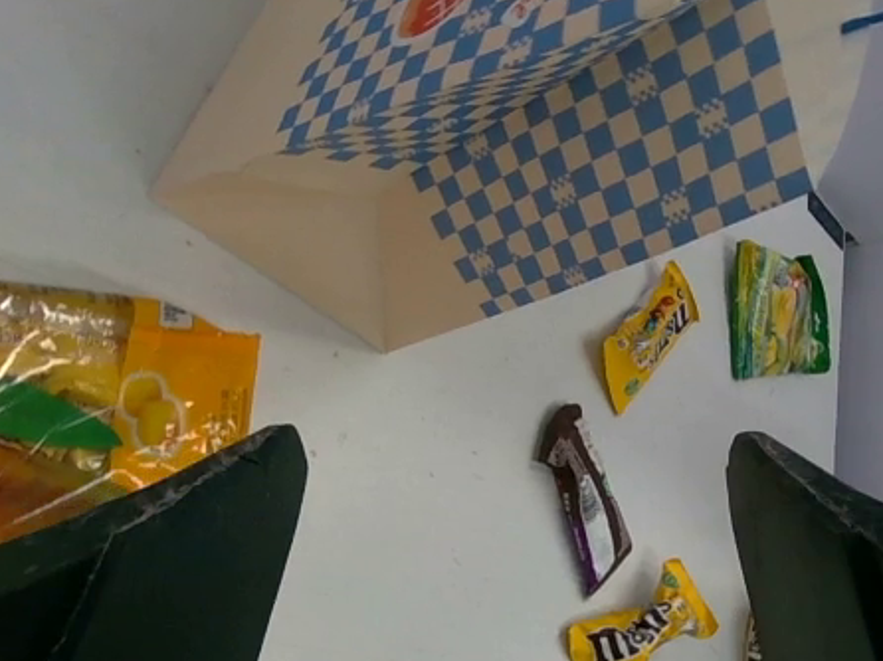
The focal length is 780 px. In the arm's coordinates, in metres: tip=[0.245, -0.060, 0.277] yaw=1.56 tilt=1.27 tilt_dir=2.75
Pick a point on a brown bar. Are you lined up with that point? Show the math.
Brown bar: pixel (585, 493)
Going straight down, the gripper lands at: (103, 476)
Gap right in the picture ≈ 0.321 m
Gap up in the picture ≈ 0.002 m
Picture right, in the arm's axes = (cos(yaw), sin(yaw)) = (cos(1.56), sin(1.56)) = (0.011, 1.000)
Picture up, in the arm's axes = (-sin(yaw), cos(yaw)) = (-1.000, 0.011)
Move = gap right × picture right + gap up × picture up = 0.321 × (0.011, 1.000) + 0.002 × (-1.000, 0.011) = (0.002, 0.321) m
New position = tip + move = (0.245, -0.060) + (0.002, 0.321) = (0.247, 0.261) m
Distance to move = √(0.002² + 0.321²) = 0.321 m
Lined up (within 0.02 m)? 0.321 ≥ 0.02, so no
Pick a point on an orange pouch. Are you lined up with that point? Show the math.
Orange pouch: pixel (40, 400)
Going straight down, the gripper lands at: (103, 476)
Gap right in the picture ≈ -0.022 m
Gap up in the picture ≈ 0.025 m
Picture right, in the arm's axes = (cos(yaw), sin(yaw)) = (cos(1.56), sin(1.56)) = (0.011, 1.000)
Picture up, in the arm's axes = (-sin(yaw), cos(yaw)) = (-1.000, 0.011)
Move = gap right × picture right + gap up × picture up = -0.022 × (0.011, 1.000) + 0.025 × (-1.000, 0.011) = (-0.025, -0.022) m
New position = tip + move = (0.245, -0.060) + (-0.025, -0.022) = (0.220, -0.082) m
Distance to move = √((-0.025)² + (-0.022)²) = 0.033 m
Lined up (within 0.02 m)? 0.033 ≥ 0.02, so no
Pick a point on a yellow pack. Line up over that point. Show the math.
Yellow pack: pixel (638, 632)
Going straight down, the gripper lands at: (103, 476)
Gap right in the picture ≈ 0.371 m
Gap up in the picture ≈ -0.093 m
Picture right, in the arm's axes = (cos(yaw), sin(yaw)) = (cos(1.56), sin(1.56)) = (0.011, 1.000)
Picture up, in the arm's axes = (-sin(yaw), cos(yaw)) = (-1.000, 0.011)
Move = gap right × picture right + gap up × picture up = 0.371 × (0.011, 1.000) + (-0.093) × (-1.000, 0.011) = (0.097, 0.370) m
New position = tip + move = (0.245, -0.060) + (0.097, 0.370) = (0.342, 0.310) m
Distance to move = √(0.097² + 0.370²) = 0.383 m
Already lined up (within 0.02 m)? 0.383 ≥ 0.02, so no
